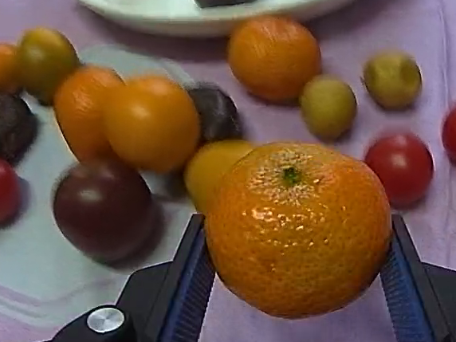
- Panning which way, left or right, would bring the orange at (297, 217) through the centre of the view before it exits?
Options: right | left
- right
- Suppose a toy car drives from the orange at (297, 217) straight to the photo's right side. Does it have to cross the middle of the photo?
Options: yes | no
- no
